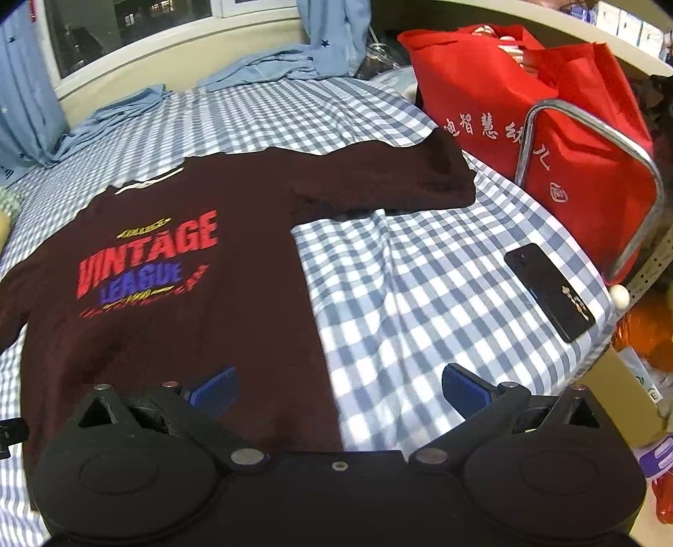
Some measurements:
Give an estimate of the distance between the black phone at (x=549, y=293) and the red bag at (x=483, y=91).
In the real scene, the black phone at (x=549, y=293) and the red bag at (x=483, y=91) are separated by 14.6 inches, point to point.
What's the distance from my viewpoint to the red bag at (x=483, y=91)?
Measured from the camera, the red bag at (x=483, y=91) is 17.4 inches away.
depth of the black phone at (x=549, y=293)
The black phone at (x=549, y=293) is at a depth of 14.6 inches.
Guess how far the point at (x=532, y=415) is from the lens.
The range from the camera to the point at (x=532, y=415) is 2.9 inches.
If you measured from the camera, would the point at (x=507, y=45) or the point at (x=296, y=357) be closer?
Depth-wise, of the point at (x=507, y=45) and the point at (x=296, y=357), the nearer is the point at (x=296, y=357).
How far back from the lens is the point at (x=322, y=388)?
Looking through the camera, the point at (x=322, y=388) is about 11.7 inches away.
